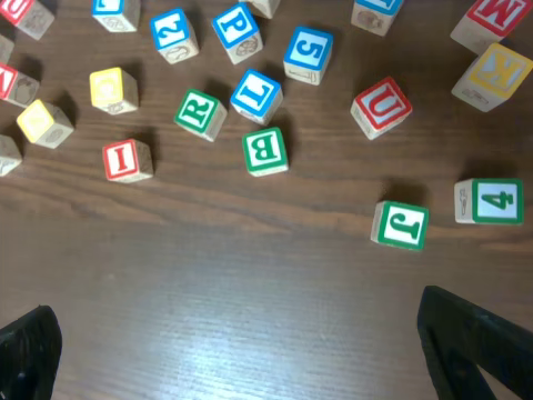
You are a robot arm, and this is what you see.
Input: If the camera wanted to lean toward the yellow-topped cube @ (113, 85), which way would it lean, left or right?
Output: Left
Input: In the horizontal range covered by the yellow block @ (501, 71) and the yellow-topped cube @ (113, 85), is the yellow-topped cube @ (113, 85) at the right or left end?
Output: Left
